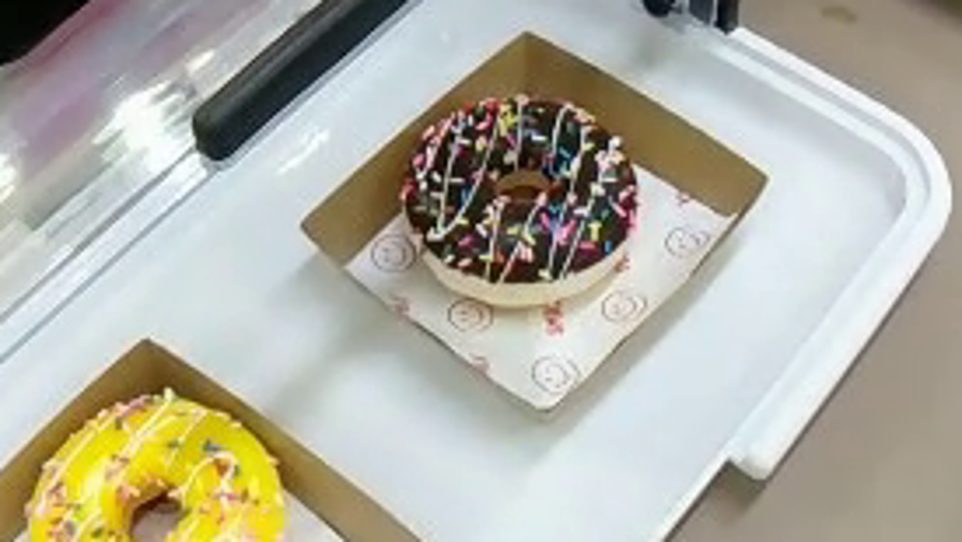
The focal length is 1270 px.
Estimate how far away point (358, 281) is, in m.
0.513
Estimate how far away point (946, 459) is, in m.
0.448
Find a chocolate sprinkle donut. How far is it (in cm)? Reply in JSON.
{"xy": [561, 218], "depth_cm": 47.7}
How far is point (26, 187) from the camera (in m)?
0.332
